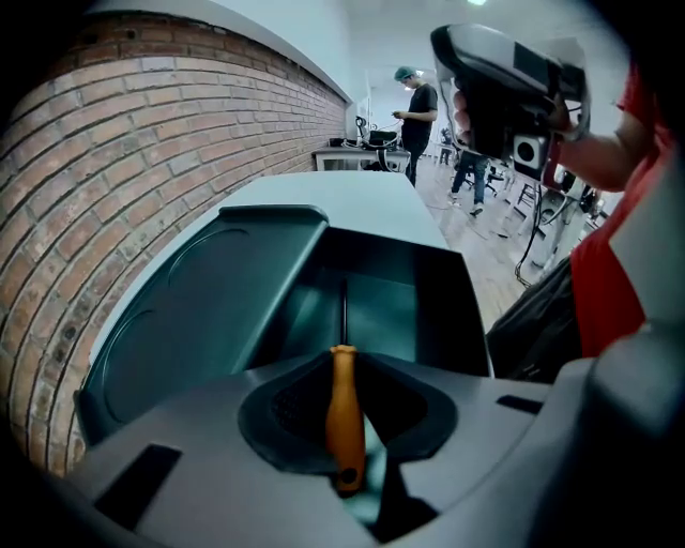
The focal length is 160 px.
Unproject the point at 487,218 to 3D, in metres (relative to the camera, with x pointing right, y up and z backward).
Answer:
(2.178, 0.843, -1.877)

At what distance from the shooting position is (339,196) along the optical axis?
380 millimetres

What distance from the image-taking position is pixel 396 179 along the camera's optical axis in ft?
1.57

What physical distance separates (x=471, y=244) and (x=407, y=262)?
6.269 feet

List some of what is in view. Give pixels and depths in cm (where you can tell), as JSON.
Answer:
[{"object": "screwdriver", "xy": [345, 413], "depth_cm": 8.1}, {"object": "box", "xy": [444, 294]}]

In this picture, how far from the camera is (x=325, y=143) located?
152.1 cm

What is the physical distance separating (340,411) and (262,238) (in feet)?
0.47

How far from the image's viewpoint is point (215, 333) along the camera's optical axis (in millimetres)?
77

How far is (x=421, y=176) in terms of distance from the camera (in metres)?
3.15

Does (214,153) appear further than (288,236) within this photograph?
Yes

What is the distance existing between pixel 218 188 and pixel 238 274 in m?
0.64

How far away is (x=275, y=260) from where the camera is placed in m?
0.11

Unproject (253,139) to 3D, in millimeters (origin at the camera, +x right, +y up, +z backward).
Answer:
(-423, 643, -576)

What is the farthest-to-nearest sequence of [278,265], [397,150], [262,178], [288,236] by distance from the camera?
[397,150] > [262,178] > [288,236] > [278,265]

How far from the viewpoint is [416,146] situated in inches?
58.96

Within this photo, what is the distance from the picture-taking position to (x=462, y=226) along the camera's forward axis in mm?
1725

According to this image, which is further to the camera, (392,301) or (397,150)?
(397,150)

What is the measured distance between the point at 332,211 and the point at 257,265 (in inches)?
9.87
